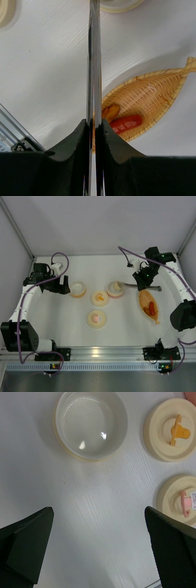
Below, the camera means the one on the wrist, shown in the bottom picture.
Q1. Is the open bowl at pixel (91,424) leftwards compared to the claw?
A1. Yep.

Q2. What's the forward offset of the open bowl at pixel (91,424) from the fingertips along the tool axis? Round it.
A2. Approximately 18 centimeters.

